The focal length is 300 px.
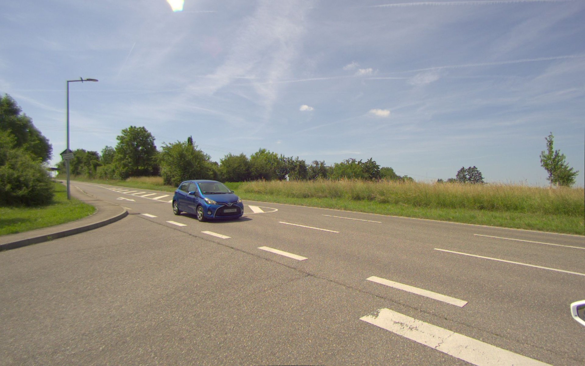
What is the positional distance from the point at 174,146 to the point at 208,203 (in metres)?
28.6

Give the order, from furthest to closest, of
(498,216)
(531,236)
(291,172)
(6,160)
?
(291,172), (6,160), (498,216), (531,236)

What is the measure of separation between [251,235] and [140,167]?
226 feet

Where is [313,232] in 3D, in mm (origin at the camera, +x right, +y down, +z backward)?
(550, 1318, -8652)

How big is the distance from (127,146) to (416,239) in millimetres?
69314

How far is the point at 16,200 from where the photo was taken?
14.0m

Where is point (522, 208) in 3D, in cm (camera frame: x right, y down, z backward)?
(953, 94, -1257)

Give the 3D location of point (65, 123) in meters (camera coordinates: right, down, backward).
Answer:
(-14.53, -3.74, -19.01)

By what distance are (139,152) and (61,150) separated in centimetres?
5088

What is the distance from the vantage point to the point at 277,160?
50756 mm

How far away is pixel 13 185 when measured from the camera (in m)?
14.1

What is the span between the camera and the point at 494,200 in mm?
13358

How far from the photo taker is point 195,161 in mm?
37227

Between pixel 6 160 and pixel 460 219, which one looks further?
pixel 6 160

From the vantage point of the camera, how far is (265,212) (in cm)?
1345

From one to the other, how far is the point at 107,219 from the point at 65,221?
1.13m

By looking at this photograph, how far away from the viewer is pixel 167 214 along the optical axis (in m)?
12.7

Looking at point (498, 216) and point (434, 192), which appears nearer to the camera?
point (498, 216)

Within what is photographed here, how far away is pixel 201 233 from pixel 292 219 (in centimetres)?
385

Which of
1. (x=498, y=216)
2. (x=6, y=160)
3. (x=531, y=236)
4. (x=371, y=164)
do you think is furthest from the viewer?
(x=371, y=164)

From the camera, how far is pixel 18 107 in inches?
1118

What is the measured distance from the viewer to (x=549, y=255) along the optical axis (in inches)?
246

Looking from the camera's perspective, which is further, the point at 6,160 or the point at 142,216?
the point at 6,160
